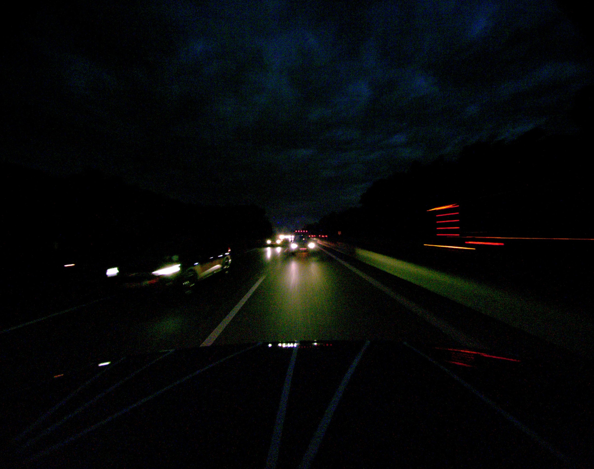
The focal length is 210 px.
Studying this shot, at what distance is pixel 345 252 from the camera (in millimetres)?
15544

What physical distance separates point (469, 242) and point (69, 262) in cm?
2406

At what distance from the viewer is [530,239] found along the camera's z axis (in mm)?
11751

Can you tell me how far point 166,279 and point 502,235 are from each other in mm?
18326

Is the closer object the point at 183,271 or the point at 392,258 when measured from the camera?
the point at 183,271

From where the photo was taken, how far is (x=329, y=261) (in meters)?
12.4

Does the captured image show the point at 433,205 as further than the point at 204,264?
Yes

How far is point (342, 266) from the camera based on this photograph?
34.6 feet

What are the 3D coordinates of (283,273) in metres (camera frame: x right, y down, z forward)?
(-0.63, 1.59, 9.09)

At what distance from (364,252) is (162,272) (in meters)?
9.23

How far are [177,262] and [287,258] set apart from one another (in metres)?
9.19

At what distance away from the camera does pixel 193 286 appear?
5.73 metres

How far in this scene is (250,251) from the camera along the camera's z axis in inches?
854

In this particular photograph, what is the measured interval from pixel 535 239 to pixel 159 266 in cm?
1771

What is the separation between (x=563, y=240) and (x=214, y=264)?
16267 millimetres

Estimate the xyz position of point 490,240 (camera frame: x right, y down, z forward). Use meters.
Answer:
(15.05, 0.25, 16.33)

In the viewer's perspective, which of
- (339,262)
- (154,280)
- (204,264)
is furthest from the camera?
(339,262)

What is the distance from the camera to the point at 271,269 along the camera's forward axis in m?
9.97

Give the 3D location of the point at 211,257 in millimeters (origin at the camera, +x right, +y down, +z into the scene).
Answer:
(-2949, 696, 7076)

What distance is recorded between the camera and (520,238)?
12.3 m

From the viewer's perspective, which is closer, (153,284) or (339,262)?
(153,284)

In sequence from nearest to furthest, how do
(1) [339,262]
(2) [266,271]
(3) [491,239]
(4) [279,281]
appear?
(4) [279,281]
(2) [266,271]
(1) [339,262]
(3) [491,239]

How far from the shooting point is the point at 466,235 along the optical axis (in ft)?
53.7
